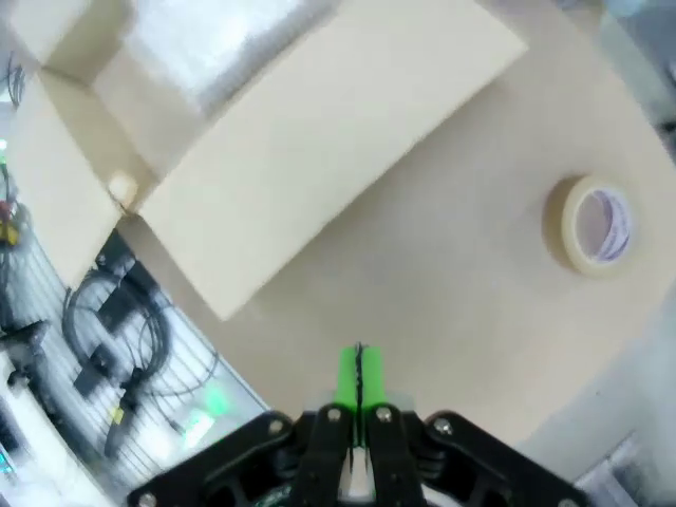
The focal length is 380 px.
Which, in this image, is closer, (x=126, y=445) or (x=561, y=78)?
(x=561, y=78)

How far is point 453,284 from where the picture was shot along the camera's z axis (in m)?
0.39

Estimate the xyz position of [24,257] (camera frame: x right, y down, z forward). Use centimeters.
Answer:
(-65.9, -1.0, 59.7)

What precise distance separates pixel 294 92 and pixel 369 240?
0.563 feet

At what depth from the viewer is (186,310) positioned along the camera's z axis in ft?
1.36

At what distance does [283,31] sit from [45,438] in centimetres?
88.8

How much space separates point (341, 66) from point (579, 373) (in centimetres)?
43.2

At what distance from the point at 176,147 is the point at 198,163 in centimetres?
12.9

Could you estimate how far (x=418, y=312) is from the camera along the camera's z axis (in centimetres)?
39.3

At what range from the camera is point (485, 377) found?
0.40 metres

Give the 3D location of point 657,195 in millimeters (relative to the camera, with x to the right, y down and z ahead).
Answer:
(406, -84, 349)

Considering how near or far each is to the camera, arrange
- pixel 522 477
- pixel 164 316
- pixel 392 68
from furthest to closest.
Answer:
pixel 164 316, pixel 392 68, pixel 522 477

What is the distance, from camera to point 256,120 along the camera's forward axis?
0.28 metres

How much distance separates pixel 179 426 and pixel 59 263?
1.245ft

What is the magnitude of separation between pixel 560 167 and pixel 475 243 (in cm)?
13.5

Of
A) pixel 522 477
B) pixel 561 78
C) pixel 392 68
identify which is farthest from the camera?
pixel 561 78

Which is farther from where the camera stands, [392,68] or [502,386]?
[502,386]

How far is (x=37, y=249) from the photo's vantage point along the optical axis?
59.2cm

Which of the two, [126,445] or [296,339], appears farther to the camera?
[126,445]

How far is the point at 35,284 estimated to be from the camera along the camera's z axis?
1.976 ft

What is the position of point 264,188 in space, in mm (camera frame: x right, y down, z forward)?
(-57, -57, 286)

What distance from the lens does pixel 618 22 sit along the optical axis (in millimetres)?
360

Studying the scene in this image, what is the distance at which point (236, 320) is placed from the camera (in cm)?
41.2
